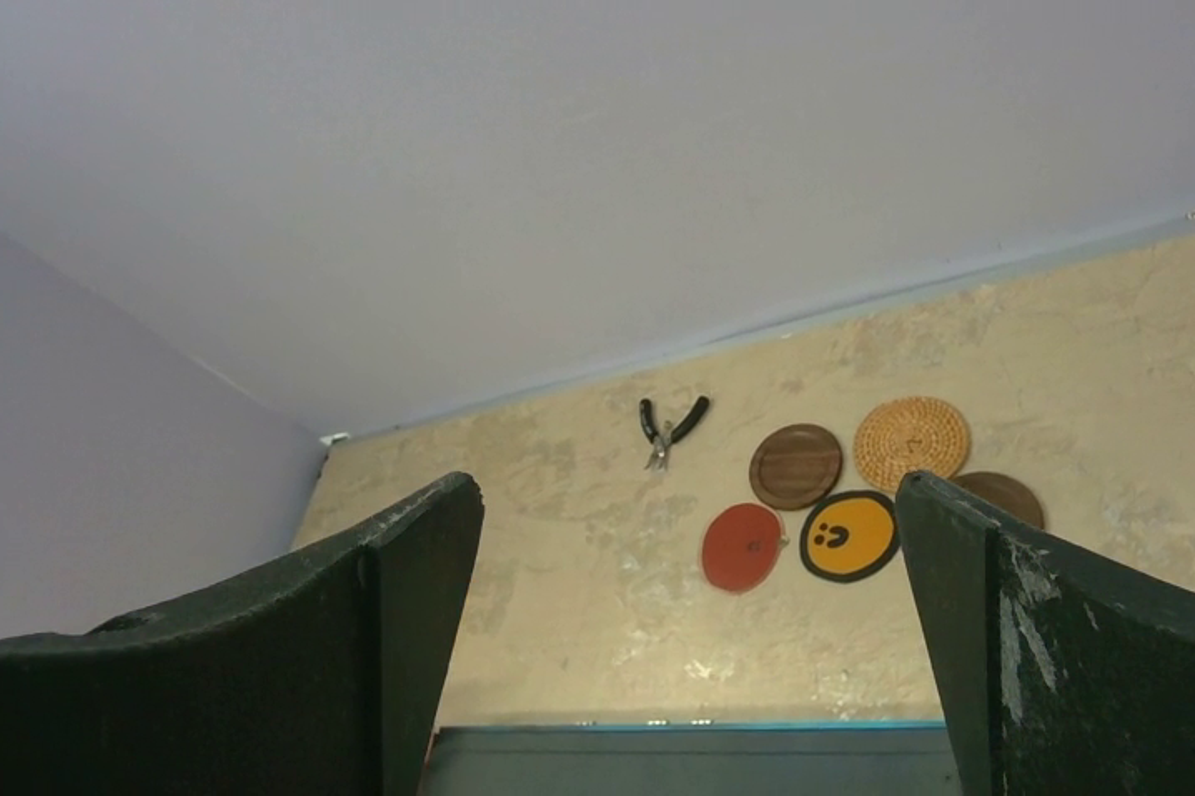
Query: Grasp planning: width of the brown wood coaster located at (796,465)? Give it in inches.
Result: Close to 3.5 inches.
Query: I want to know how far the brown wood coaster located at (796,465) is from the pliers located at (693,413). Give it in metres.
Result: I'd say 0.136 metres.
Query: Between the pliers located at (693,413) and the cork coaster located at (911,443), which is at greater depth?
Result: The pliers is further.
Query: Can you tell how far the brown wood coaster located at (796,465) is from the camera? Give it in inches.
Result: That's 26.5 inches.
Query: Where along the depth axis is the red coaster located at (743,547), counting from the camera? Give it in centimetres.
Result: Roughly 65.5 centimetres.
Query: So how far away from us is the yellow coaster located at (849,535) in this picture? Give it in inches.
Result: Roughly 24.2 inches.
